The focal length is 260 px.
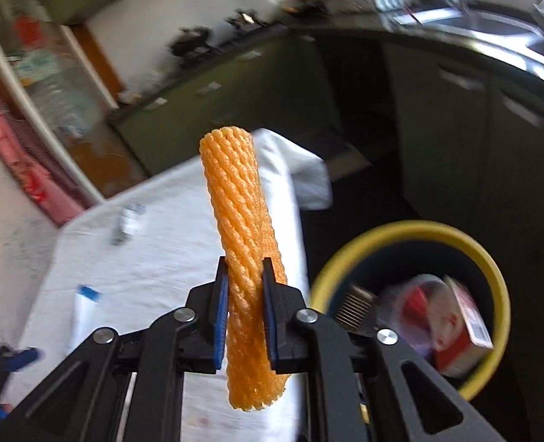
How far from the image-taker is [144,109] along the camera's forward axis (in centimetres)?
135.7

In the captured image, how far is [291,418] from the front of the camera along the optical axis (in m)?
0.177

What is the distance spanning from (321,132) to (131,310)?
5.421 ft

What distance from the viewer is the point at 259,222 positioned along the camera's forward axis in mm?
121

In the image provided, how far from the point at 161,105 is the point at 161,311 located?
1.456 metres

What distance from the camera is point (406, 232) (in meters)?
0.294

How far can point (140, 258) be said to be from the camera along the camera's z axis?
375 millimetres

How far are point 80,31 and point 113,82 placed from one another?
0.539 m

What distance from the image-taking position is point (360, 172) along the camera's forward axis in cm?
131.5

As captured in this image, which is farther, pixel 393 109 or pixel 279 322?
pixel 393 109

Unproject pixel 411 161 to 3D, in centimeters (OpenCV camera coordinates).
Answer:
(51.3, -20.2, 83.2)

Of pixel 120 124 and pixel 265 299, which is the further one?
pixel 120 124

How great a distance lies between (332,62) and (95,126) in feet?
4.444

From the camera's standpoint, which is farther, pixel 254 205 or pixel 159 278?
pixel 159 278

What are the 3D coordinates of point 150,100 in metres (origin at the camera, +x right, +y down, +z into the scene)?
(-0.728, -0.729, 1.333)

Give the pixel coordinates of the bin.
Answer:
(499, 293)

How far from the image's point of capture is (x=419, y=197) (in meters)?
0.892

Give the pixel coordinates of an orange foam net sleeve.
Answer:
[236, 221]

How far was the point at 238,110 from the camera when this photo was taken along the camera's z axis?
149.0 centimetres
